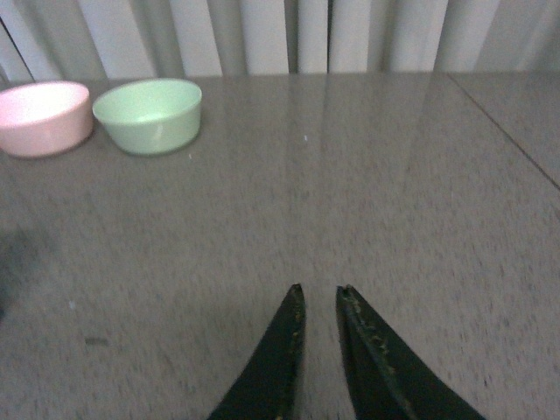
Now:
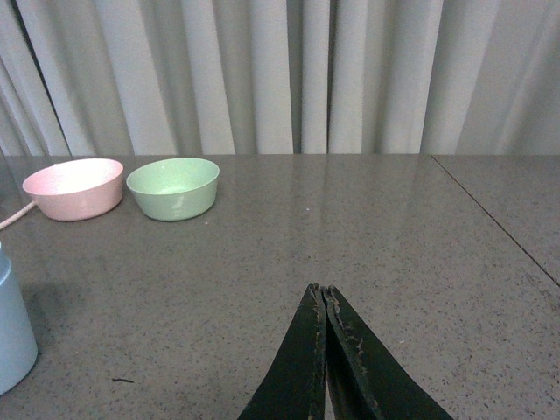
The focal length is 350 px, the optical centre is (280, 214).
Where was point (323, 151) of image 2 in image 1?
[323, 71]
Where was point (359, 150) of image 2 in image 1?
[364, 69]
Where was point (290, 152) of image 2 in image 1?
[285, 73]
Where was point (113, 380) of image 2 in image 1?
[85, 340]
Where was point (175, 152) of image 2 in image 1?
[153, 75]
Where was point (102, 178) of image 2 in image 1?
[66, 106]
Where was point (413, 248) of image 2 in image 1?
[426, 181]
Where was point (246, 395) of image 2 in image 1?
[236, 357]
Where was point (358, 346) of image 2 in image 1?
on the gripper
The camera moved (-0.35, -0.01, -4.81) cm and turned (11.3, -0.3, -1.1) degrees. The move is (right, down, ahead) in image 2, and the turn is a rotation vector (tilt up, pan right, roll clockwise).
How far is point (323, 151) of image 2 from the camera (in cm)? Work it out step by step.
Same point in image 1: (323, 71)
Lens distortion: small
Corrected for the turn = (323, 71) rotated by (-11.3, 0.3, 1.1) degrees = (324, 147)
Parallax in y = 147 - 151 = -4 px, too small to triangulate
Estimated depth ≈ 64.8 cm
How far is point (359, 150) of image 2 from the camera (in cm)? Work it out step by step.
Same point in image 1: (364, 69)
Lens distortion: small
Corrected for the turn = (364, 69) rotated by (-11.3, 0.3, 1.1) degrees = (363, 146)
Parallax in x = 363 - 359 = 4 px, too small to triangulate
Estimated depth ≈ 65.0 cm
